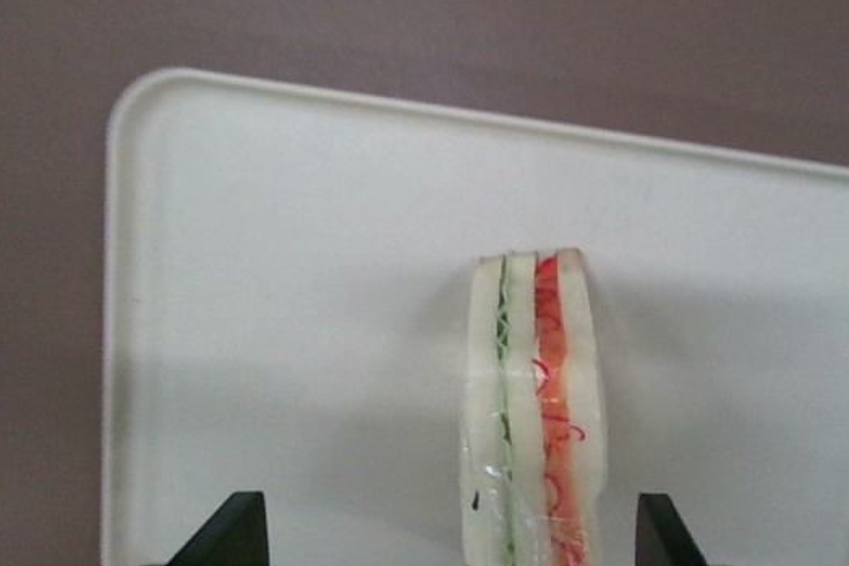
Give me the side offset to the tray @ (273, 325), measured from the fingertips. A rough figure will do. Answer in a sentence.
Measured left/right from the fingertips, the tray sits 9 centimetres to the left.
Quick check: fingertips to the sandwich, along the approach axis, how far? A rough figure will do. Answer in a sentence.
The forward distance from the fingertips along the gripper's axis to the sandwich is 5 centimetres.
What is the forward (approach-axis) distance from the jaw tips to the tray? A rough figure will do. Answer in a sentence.
The remaining forward travel before the fingers are even with the tray is 13 centimetres.
Is the sandwich located on the left relative to the gripper in this image? Yes or no?
No.
In the image seen by the wrist camera, must the arm shift upward or downward to aim at the tray? Answer in a sentence.
Judging by the wrist camera, the tool tip reaches alignment with the tray by moving up.
